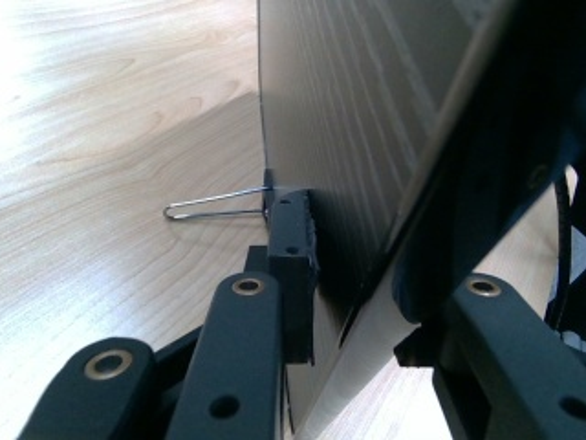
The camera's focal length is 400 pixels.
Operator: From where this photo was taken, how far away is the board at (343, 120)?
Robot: Roughly 0.079 m.
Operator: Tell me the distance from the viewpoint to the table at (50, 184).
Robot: Roughly 0.251 m.
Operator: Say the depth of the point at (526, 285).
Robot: Roughly 0.366 m.
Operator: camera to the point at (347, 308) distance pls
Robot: Roughly 0.078 m.
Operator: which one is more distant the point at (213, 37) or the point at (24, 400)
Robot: The point at (213, 37).
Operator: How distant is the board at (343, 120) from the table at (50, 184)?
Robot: Roughly 0.236 m.
